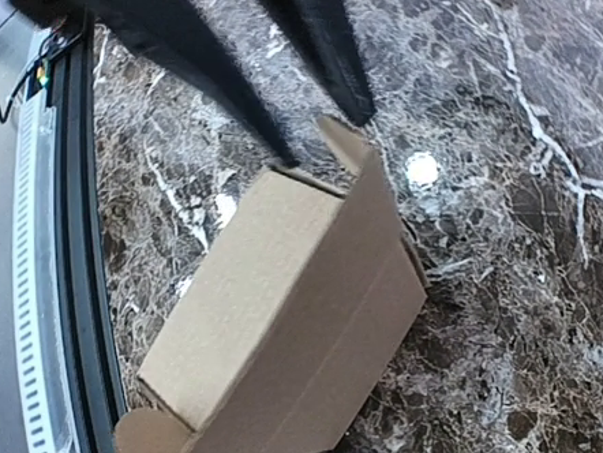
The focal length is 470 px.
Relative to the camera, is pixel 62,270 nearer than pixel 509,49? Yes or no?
no
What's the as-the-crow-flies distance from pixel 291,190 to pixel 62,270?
around 28.7 centimetres
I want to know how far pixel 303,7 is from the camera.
around 10.4 centimetres
